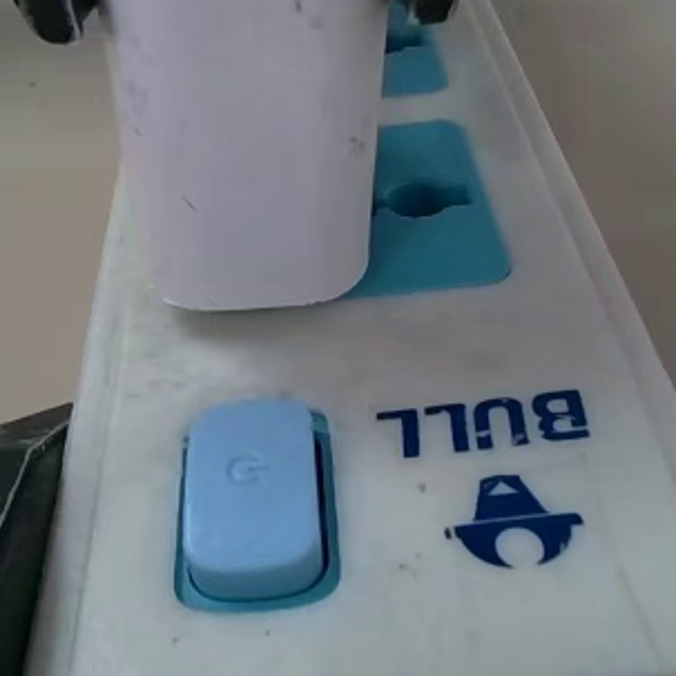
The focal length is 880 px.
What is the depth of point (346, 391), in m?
0.082
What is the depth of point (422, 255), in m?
0.096
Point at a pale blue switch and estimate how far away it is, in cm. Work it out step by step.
Location: (253, 545)
Endpoints: (184, 506), (318, 494)
Size in the image = √((318 - 184)² + (506 - 494)²) = 135 px
Real size ≈ 1.1 cm
Depth = focal length · real size / size in the image = 880 · 1.1 / 135 = 7.2 cm
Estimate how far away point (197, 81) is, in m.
0.073
